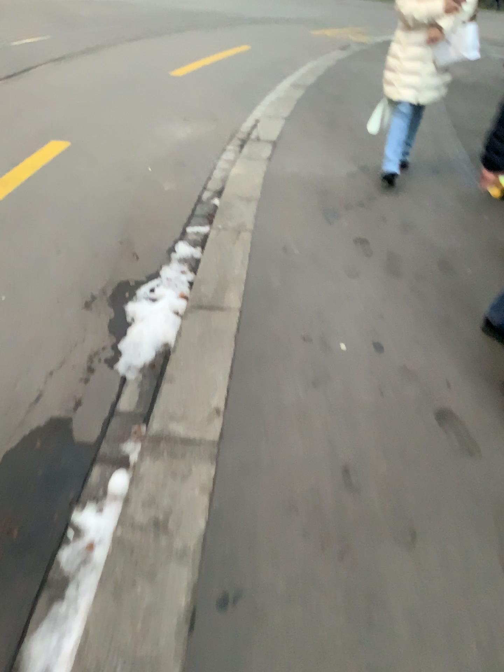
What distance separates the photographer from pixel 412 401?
1963 millimetres

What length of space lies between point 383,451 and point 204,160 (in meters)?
3.21

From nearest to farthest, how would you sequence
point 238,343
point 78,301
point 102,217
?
point 238,343 → point 78,301 → point 102,217

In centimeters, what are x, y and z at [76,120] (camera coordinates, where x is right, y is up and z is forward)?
(-157, 187, 498)

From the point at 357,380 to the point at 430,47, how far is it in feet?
8.03

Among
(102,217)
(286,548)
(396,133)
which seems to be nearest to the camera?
(286,548)

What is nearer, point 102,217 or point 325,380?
point 325,380

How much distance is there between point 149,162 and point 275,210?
1.33m

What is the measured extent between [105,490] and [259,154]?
3402 mm

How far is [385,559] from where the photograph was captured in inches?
57.0

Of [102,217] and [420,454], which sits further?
[102,217]

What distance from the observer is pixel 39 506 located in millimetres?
1634

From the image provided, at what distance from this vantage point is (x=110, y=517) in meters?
1.61

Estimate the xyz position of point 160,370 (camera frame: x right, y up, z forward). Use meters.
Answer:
(-0.36, -0.16, 2.20)

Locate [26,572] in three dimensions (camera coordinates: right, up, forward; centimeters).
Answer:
(-59, -64, 146)

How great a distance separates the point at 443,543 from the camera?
1.50 meters

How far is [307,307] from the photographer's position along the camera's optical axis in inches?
96.3

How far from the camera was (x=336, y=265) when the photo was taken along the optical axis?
2.80m

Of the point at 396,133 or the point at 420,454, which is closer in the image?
the point at 420,454

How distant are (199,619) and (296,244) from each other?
208 cm

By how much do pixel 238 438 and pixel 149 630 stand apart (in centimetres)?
64

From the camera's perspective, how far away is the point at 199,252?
2.99 m

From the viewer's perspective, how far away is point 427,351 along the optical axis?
2.22m
